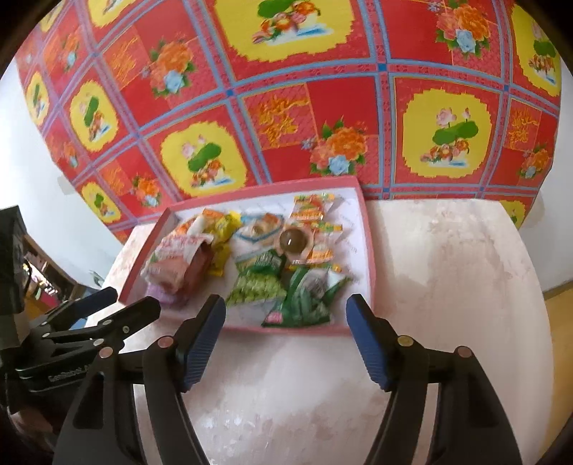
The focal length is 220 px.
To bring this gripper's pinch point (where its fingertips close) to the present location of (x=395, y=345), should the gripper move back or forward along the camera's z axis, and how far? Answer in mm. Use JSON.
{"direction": "back", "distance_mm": 61}

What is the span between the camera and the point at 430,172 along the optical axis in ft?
0.69

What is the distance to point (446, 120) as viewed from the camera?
15.5cm

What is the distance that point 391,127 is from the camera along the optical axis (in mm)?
183

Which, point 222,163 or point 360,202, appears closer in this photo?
point 360,202

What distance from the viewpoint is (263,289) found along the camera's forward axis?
0.559ft

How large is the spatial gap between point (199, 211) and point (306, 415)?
0.29 m

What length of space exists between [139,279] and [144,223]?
171 mm

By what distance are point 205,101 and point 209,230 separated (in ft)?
0.51

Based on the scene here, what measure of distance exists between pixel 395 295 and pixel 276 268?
4.21 inches

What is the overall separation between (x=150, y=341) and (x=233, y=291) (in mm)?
134

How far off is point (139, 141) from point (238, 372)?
30.0 cm

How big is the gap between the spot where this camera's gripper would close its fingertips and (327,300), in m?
0.05

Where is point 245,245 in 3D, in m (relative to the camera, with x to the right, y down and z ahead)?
(-0.049, 0.007, 0.251)

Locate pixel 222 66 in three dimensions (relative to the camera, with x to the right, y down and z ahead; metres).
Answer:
(-0.063, -0.167, 0.156)

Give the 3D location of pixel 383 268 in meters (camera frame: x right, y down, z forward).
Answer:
(0.091, 0.027, 0.192)

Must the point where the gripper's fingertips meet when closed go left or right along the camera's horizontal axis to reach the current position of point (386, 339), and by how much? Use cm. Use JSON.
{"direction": "right", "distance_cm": 3.7}

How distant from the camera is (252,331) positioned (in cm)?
18.2

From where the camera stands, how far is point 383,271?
7.47 inches

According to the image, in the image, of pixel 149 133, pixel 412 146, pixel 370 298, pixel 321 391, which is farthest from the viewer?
pixel 149 133

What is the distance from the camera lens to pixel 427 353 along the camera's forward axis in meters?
0.06

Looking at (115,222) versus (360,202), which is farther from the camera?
(115,222)

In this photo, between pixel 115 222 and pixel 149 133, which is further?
pixel 115 222

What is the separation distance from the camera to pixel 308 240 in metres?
0.20

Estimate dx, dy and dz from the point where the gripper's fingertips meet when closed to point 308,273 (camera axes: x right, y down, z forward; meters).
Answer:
(0.016, -0.010, 0.042)

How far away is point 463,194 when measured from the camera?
219 millimetres

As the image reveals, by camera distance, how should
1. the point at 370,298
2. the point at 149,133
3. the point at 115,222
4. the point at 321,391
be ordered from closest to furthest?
the point at 321,391 < the point at 370,298 < the point at 149,133 < the point at 115,222
